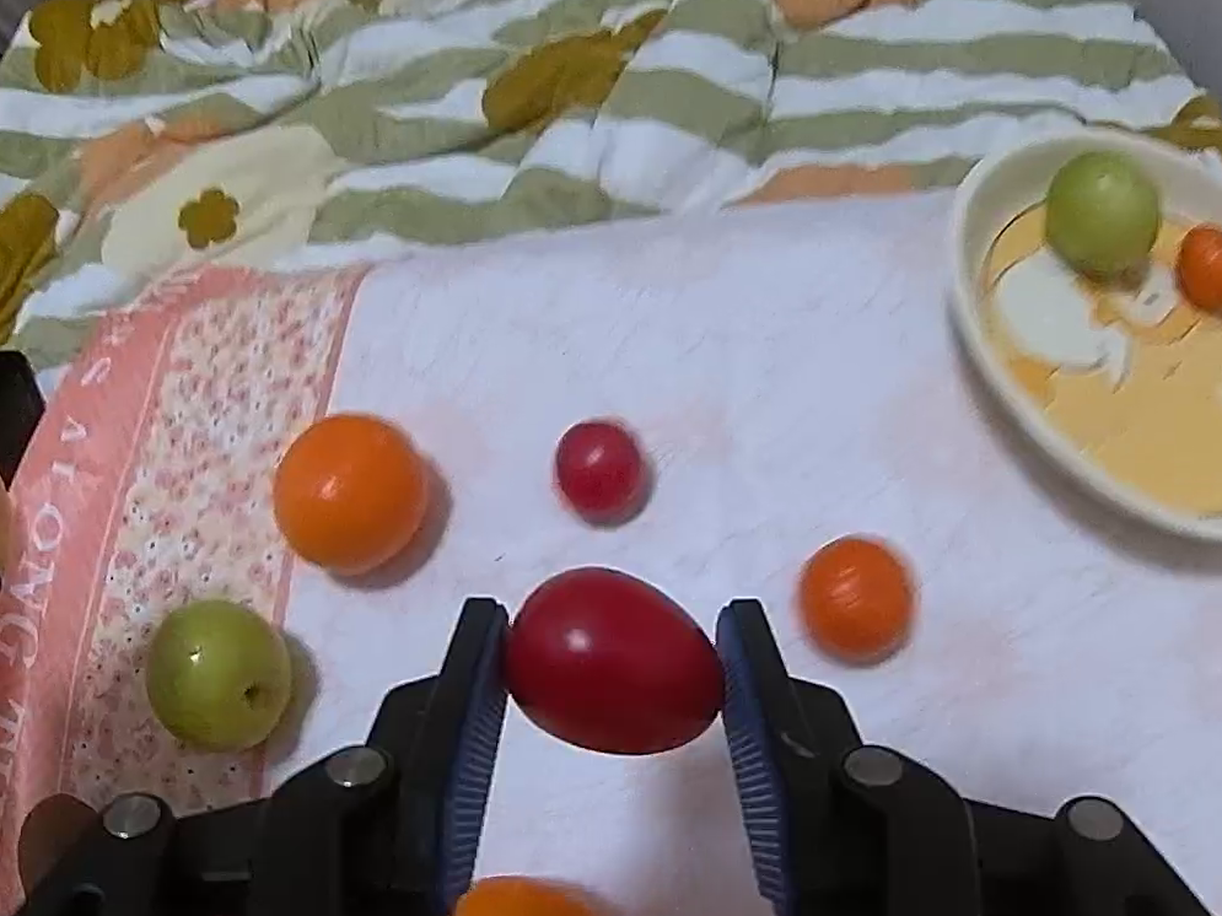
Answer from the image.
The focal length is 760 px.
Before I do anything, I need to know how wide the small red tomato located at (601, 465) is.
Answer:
1.2 inches
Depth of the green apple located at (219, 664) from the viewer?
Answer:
8.4 inches
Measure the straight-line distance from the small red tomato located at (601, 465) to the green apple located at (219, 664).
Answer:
5.7 inches
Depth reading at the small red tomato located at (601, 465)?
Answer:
9.8 inches
